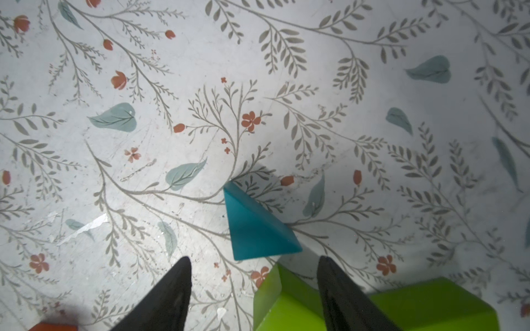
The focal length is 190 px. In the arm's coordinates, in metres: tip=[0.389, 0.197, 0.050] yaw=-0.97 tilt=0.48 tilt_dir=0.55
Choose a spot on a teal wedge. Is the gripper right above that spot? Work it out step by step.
Teal wedge: at (256, 226)
Spot straight below the gripper: (257, 255)
Offset right in the picture ≈ -0.001 m
Offset up in the picture ≈ 0.016 m
Picture right, in the arm's axes = (cos(yaw), sin(yaw)) = (cos(-0.97), sin(-0.97)) = (0.565, -0.825)
Picture up, in the arm's axes = (-sin(yaw), cos(yaw)) = (0.825, 0.565)
Move = offset right × picture right + offset up × picture up = -0.001 × (0.565, -0.825) + 0.016 × (0.825, 0.565) = (0.013, 0.010) m
Target = tip + move = (0.389, 0.197) + (0.013, 0.010) = (0.402, 0.207) m
Distance to move = √(0.013² + 0.010²) = 0.016 m
Lined up (within 0.02 m)? 0.016 < 0.02, so yes
